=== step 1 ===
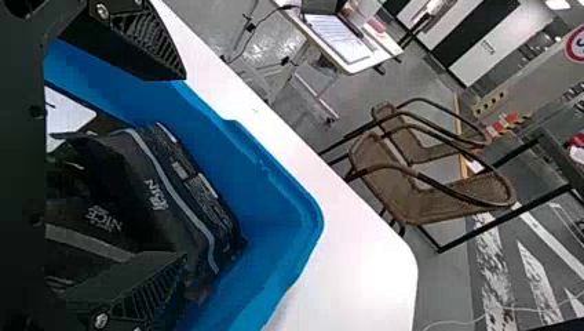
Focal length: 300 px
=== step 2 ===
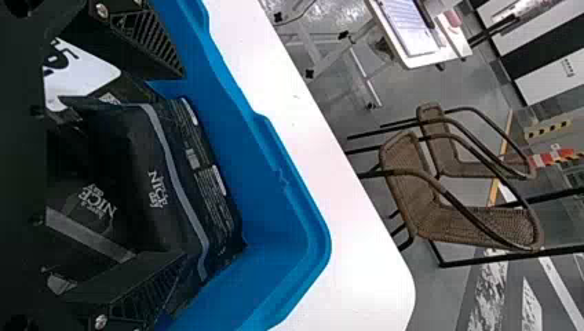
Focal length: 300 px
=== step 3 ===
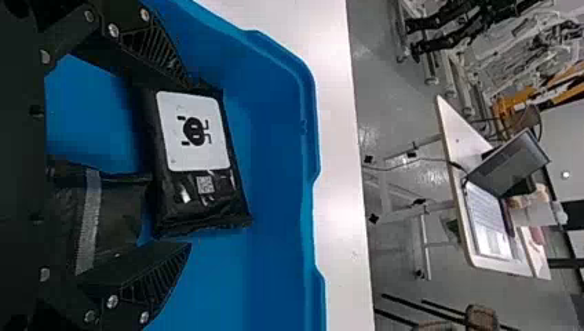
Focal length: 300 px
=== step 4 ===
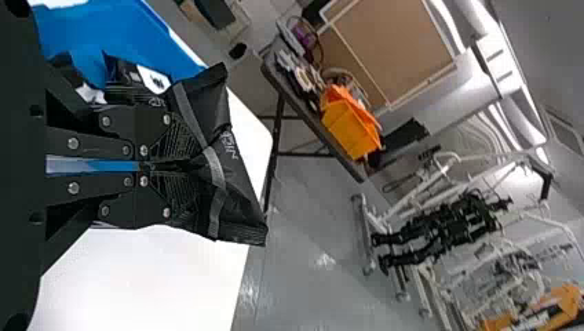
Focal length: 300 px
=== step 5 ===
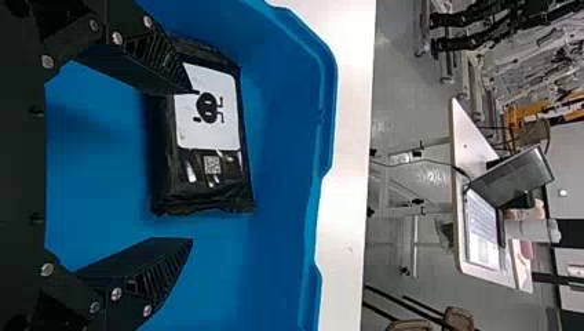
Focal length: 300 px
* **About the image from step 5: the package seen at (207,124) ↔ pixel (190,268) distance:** 0.11m
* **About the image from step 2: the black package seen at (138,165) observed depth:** 0.17m
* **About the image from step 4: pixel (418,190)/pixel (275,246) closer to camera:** pixel (275,246)
